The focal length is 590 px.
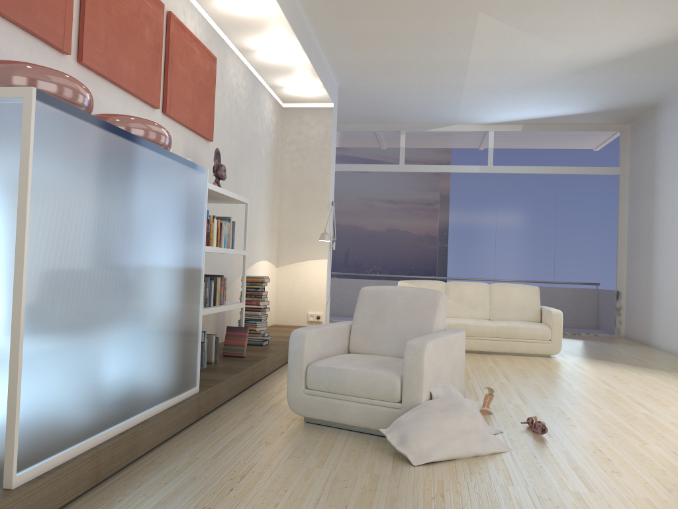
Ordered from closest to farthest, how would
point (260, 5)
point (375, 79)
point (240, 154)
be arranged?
point (260, 5) → point (240, 154) → point (375, 79)

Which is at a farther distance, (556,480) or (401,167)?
(401,167)

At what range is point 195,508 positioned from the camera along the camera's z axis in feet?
7.61

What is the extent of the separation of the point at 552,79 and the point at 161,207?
6368 mm

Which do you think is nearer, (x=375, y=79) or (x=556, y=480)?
(x=556, y=480)

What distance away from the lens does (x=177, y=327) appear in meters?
3.32

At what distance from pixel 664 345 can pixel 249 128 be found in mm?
6341

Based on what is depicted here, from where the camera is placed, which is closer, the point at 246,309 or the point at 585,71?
the point at 246,309

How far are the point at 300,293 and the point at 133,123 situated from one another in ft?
16.9

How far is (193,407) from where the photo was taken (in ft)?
11.5

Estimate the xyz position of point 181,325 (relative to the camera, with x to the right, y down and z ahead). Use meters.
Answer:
(-0.90, 0.41, 3.37)

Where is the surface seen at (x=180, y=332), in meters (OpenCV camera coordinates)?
(-0.91, 0.44, 3.36)

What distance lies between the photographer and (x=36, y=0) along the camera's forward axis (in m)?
3.01

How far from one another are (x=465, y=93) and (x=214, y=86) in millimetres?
4338

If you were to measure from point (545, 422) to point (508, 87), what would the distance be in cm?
560

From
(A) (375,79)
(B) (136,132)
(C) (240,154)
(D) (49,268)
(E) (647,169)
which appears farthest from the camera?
(E) (647,169)

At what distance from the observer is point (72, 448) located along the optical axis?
2357mm

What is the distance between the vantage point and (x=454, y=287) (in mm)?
7845

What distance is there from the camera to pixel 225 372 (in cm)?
435

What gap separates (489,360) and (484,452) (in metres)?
3.57

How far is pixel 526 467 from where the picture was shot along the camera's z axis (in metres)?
2.96

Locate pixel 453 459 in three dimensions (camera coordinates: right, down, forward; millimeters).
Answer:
(591, 1060, 3038)

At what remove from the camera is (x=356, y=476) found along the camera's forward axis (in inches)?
108
